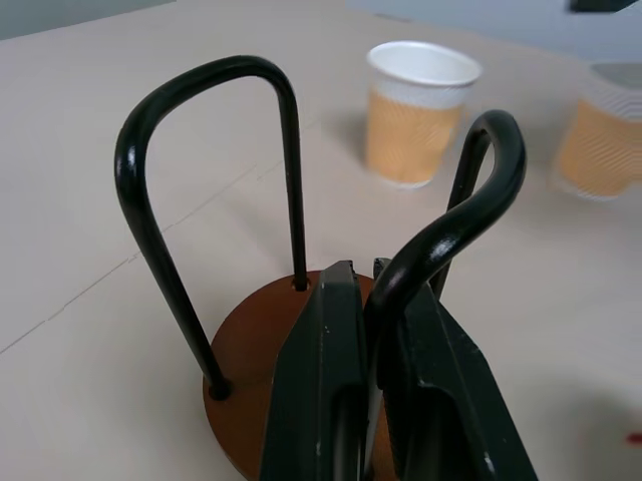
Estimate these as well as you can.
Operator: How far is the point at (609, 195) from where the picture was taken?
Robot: 29.6cm or so.
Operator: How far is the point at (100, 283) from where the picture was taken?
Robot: 22.8cm or so.
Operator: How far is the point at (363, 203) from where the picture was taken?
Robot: 28.9cm or so.
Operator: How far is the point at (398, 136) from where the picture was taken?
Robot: 26.9cm or so.
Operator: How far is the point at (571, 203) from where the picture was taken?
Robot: 30.0cm or so.
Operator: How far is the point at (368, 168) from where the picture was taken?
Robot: 31.5cm or so.
